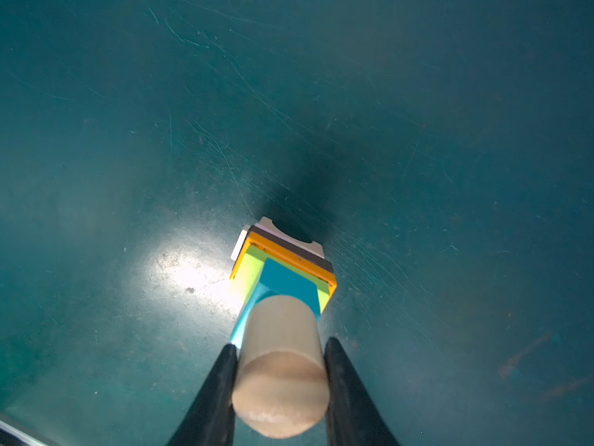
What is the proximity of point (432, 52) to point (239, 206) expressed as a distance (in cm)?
19.0

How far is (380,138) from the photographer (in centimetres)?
21.8

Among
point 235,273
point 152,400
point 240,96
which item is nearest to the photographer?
point 235,273

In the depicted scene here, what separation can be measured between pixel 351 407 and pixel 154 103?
0.798 ft

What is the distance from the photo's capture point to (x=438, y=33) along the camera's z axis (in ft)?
0.65

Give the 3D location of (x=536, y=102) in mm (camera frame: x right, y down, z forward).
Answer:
(179, -85, 211)

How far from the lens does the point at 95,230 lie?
0.24 m

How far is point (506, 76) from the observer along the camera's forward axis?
0.21 meters

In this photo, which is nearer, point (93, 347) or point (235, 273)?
point (235, 273)

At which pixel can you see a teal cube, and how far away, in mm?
(290,281), 126 mm

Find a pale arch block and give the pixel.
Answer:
[268,225]

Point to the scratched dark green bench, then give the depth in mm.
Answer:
(58, 153), 223 mm

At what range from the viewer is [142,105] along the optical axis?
212 millimetres

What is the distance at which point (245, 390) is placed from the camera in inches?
2.88

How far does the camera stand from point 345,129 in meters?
0.22

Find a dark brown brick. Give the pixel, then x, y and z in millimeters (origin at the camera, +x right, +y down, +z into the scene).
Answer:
[303, 254], at (3, 18, 169)

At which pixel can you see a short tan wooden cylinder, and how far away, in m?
(280, 372), 0.073 m

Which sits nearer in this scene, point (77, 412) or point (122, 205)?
point (122, 205)

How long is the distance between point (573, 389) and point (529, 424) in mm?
48

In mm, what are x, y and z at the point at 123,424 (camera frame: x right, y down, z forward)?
(-201, 216, 297)

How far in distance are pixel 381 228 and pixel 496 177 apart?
94 millimetres

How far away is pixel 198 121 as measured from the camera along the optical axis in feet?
0.71

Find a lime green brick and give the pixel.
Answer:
(252, 270)
